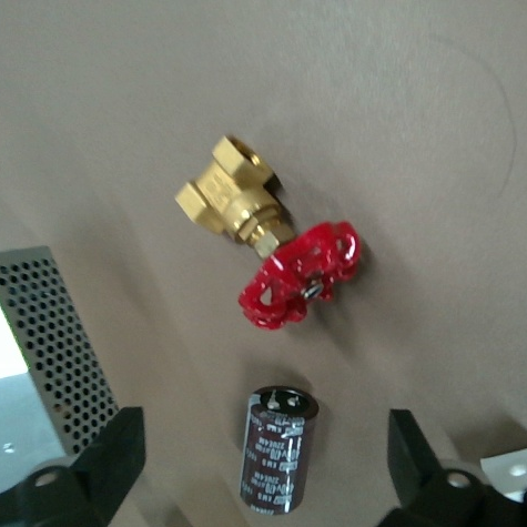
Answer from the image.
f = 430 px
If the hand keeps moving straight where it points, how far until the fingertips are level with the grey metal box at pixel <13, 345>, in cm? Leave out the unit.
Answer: 2.9
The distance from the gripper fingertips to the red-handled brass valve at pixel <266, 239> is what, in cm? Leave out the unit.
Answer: 7.4
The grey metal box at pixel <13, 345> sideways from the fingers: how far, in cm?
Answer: left 11.5
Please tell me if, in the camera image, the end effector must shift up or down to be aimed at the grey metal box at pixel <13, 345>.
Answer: up
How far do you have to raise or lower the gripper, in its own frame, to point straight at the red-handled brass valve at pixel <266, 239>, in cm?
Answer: up 7.4
